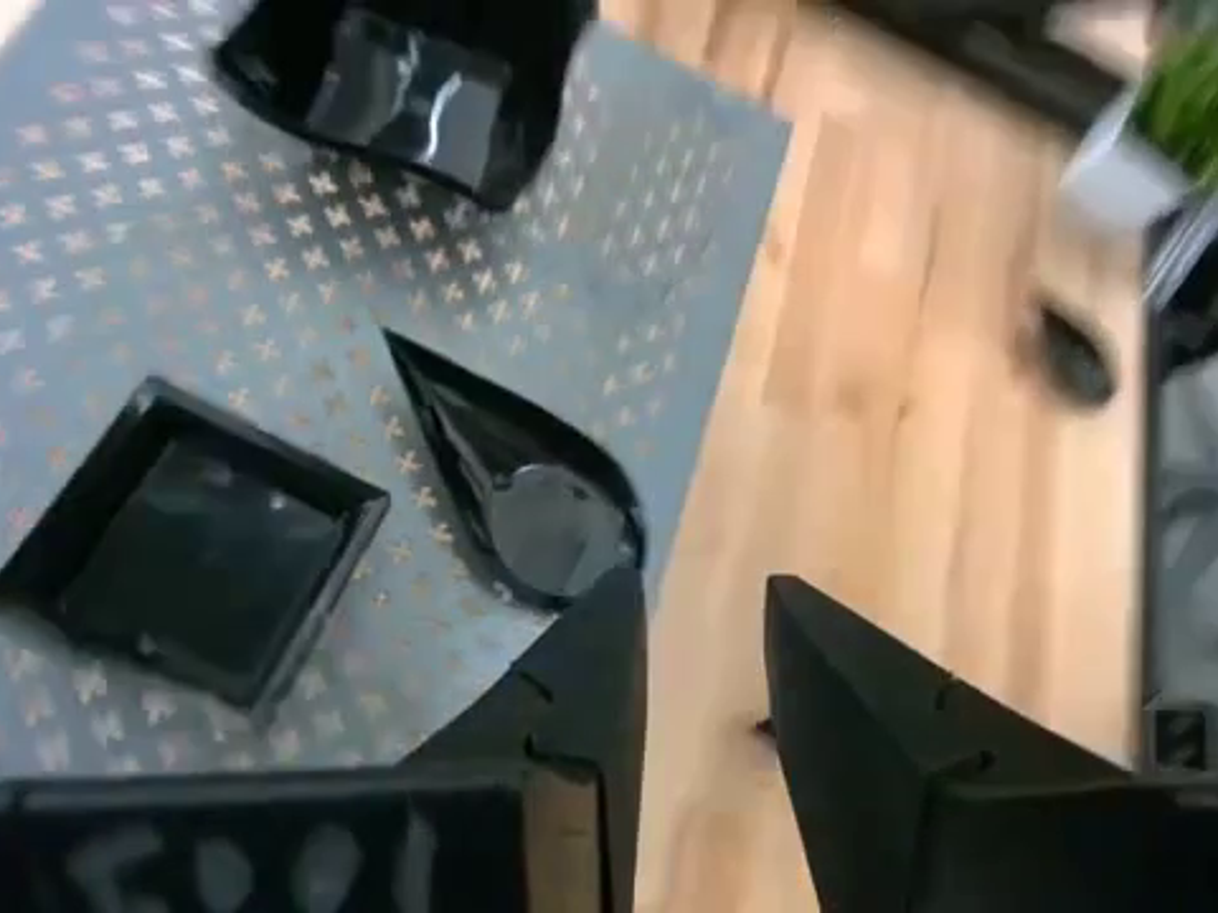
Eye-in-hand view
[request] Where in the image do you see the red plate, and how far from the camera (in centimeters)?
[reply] Not found.
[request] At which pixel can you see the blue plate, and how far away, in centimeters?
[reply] No blue plate in view.
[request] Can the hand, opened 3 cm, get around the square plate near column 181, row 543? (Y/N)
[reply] N.
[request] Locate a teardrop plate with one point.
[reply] column 511, row 483
